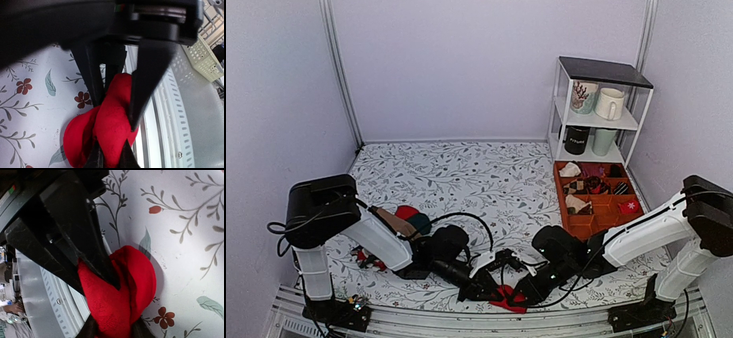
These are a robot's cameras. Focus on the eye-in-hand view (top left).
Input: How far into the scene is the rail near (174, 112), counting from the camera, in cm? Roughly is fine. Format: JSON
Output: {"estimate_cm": 18}
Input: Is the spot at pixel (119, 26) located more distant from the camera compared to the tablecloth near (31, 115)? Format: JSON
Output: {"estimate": false}
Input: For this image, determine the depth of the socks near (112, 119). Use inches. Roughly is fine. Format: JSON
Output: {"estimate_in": 3}
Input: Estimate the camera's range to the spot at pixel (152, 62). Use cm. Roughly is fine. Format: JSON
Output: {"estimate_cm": 6}
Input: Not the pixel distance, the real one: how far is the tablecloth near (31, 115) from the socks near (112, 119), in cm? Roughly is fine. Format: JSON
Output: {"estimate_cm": 7}
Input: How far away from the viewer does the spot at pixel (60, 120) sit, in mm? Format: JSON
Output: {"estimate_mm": 99}
